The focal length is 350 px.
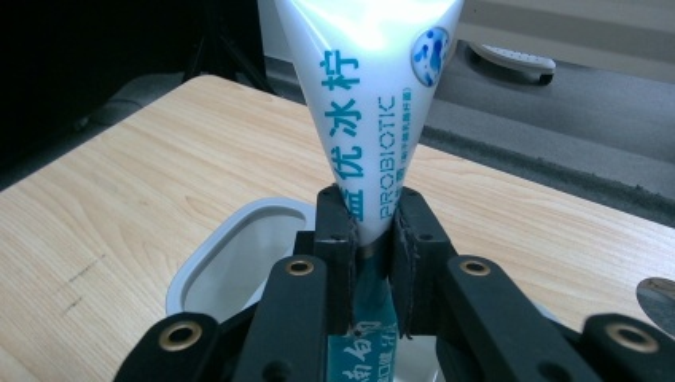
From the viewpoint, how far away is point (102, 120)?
141.2cm

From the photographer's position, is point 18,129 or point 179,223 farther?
point 18,129

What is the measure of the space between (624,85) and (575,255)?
1.746 meters

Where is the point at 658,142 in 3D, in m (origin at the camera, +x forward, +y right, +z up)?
(1.264, 1.187, 0.182)

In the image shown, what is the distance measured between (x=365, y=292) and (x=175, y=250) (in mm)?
232

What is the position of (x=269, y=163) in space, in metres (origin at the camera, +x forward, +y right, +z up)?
(0.351, -0.067, 0.029)

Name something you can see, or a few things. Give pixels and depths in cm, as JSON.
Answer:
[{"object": "white toothpaste tube", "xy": [366, 96], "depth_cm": 7.0}, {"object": "white container", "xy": [231, 231], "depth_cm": 16.0}]

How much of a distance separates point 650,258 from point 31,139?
167.7 cm

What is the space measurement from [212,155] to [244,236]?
216 mm

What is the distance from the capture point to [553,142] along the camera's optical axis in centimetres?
126.8

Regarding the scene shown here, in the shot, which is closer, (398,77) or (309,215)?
(398,77)

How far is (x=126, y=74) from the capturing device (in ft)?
4.576

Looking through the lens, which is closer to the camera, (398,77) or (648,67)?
(398,77)

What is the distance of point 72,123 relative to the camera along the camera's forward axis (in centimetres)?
132.4

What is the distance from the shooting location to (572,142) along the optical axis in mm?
1267

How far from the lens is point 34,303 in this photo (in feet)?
0.821

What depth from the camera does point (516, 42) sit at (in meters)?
1.090

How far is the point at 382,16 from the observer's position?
64mm
